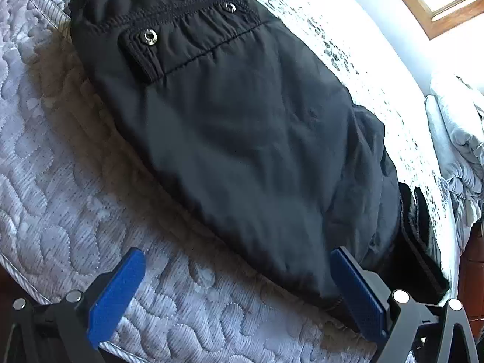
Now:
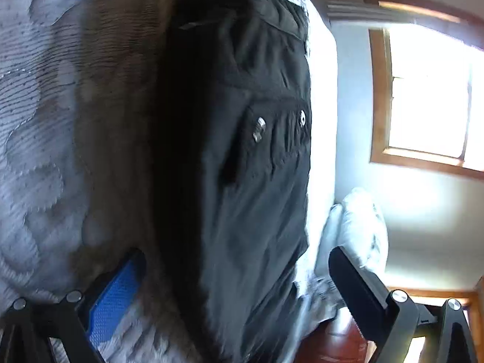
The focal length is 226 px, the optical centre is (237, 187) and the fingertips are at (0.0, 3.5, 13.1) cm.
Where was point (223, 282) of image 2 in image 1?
[223, 180]
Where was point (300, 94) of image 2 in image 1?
out of view
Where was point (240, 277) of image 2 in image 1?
[257, 168]
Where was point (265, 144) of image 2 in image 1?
[172, 41]
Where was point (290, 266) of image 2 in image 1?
[352, 148]
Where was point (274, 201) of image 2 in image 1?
[247, 77]
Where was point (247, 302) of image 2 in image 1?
[301, 199]
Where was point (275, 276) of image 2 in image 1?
[337, 165]
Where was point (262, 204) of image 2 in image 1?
[224, 83]
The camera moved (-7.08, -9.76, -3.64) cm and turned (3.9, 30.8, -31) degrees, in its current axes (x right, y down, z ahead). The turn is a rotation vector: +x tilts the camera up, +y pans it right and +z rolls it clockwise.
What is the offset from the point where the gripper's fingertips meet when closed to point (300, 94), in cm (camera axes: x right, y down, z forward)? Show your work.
Same point in image 1: out of view, so can't triangulate
Estimated depth ≈ 19.6 cm
Right of the camera ≈ 6.0 cm
Down from the camera ≈ -8.9 cm
Offset = (right, down, depth) − fingertips = (6.0, -8.9, 19.6) − (0.0, 3.5, 13.1) = (6.0, -12.4, 6.5) cm
Between the fingers? no
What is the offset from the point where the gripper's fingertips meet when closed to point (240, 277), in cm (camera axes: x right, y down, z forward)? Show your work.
Same point in image 1: (257, 168)
Lens distortion: small
Without the rotation = (257, 168) rotated by (-3.9, -30.8, 31) degrees = (138, 161)
Shift in y = 161 − 277 = -116 px
Pixels from centre = 161 − 187 = -26 px
Depth = (focal length × move down − pixels from centre × move ahead) / shift = (226 × (-9.76) − (-26) × (-3.64)) / (-116) = (-2205.76 − 94.64) / (-116) = -2300.4 / (-116) = 19.8 cm
Right of the camera ≈ 0.3 cm
Down from the camera ≈ 8.3 cm
Offset = (right, down, depth) − fingertips = (0.3, 8.3, 19.8) − (0.0, 3.5, 13.1) = (0.3, 4.8, 6.7) cm
Between the fingers? no
